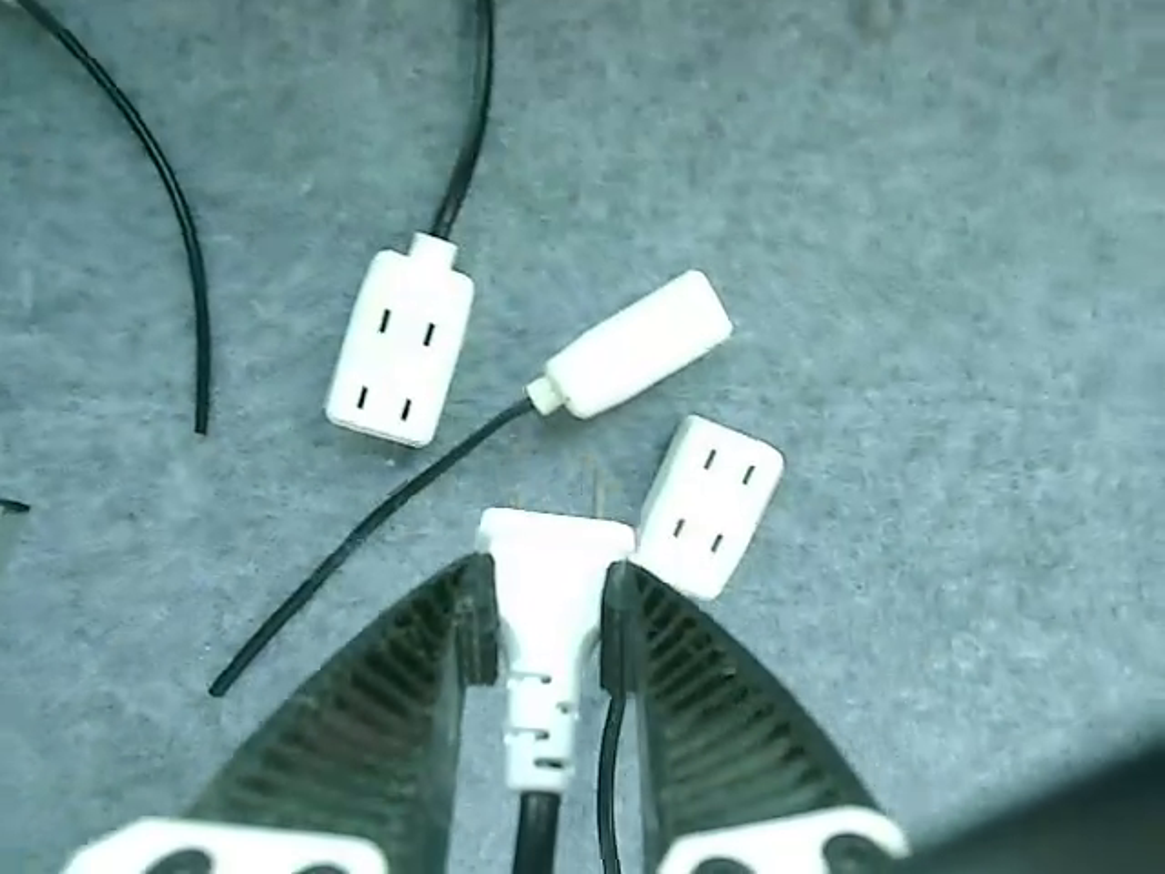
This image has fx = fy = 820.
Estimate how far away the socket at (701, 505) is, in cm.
23.6
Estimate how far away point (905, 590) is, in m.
0.263
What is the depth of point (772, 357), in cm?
25.1
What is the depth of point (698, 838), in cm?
7.6
